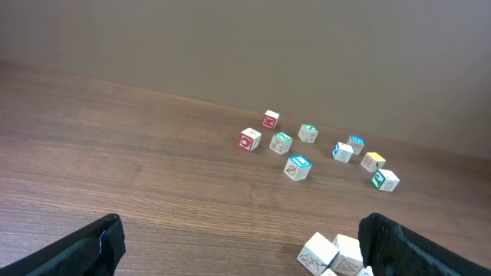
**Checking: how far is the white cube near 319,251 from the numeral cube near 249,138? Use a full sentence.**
The direct distance between the white cube near 319,251 and the numeral cube near 249,138 works out to 0.236m.

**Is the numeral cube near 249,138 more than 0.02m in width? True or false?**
True

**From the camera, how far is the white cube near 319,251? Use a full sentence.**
Looking through the camera, the white cube near 319,251 is about 0.271m away.

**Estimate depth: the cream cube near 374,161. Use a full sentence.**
Seen from the camera, the cream cube near 374,161 lies at a depth of 0.505m.

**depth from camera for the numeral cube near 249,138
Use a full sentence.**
The depth of the numeral cube near 249,138 is 0.458m.

